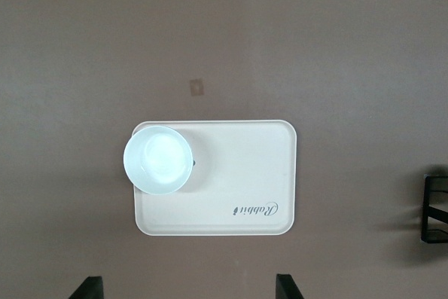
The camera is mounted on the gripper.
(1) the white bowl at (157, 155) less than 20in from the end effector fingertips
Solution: yes
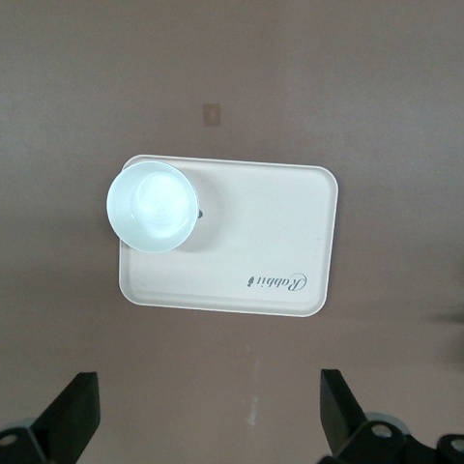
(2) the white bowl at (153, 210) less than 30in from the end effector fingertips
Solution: yes
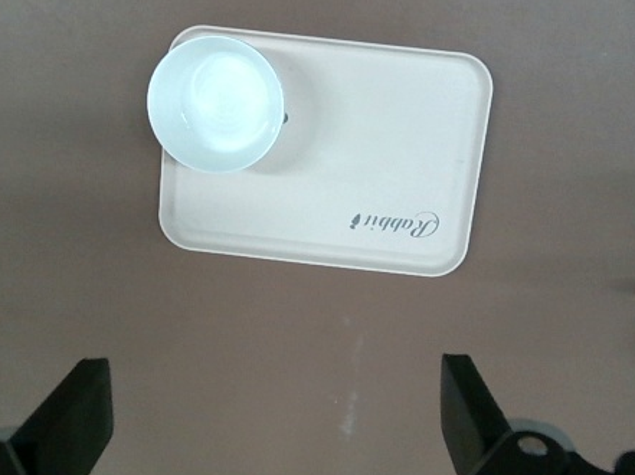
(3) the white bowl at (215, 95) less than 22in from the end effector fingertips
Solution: yes
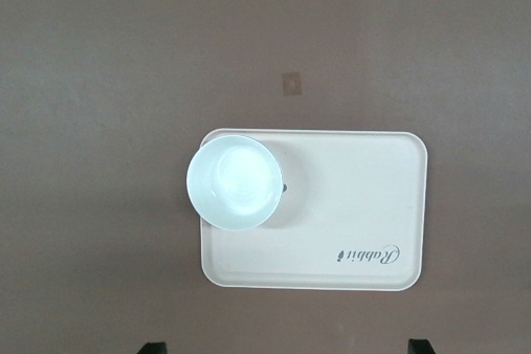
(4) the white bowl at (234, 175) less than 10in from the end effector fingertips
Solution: no
